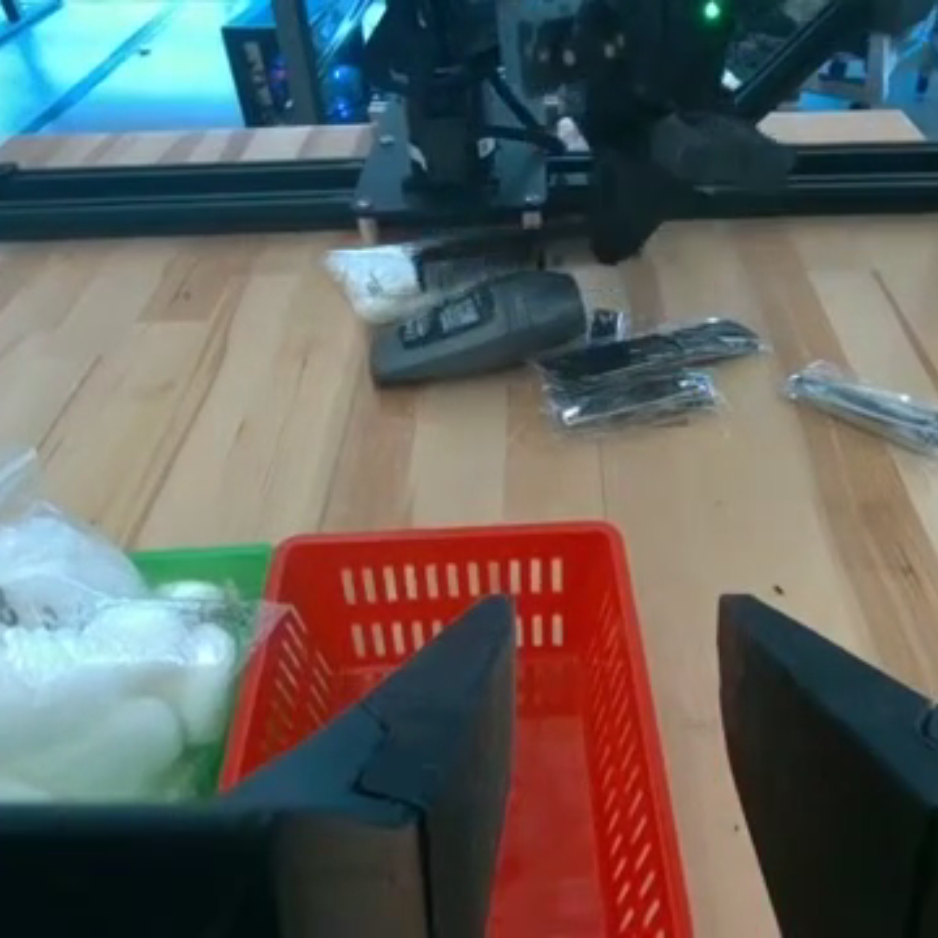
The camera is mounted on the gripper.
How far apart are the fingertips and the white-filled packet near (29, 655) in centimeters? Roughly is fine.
About 18 cm.

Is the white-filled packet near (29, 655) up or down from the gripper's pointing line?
Down.

